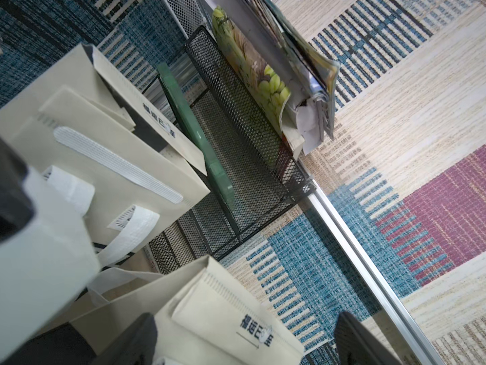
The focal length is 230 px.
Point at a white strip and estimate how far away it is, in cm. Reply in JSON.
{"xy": [67, 136], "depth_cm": 11.8}
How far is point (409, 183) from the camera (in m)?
0.42
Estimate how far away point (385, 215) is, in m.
0.43
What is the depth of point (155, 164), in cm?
15.7
